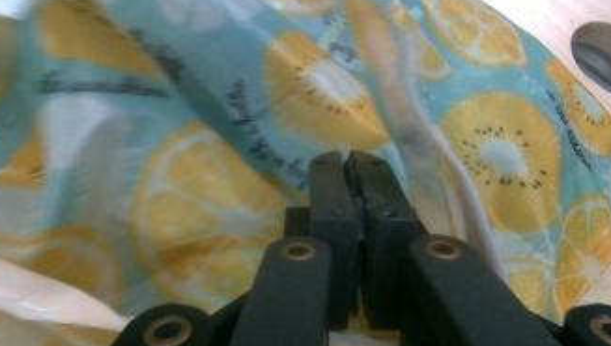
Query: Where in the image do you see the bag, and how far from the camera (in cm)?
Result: (193,120), 14.7 centimetres
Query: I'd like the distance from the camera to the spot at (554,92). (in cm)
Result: 17.3
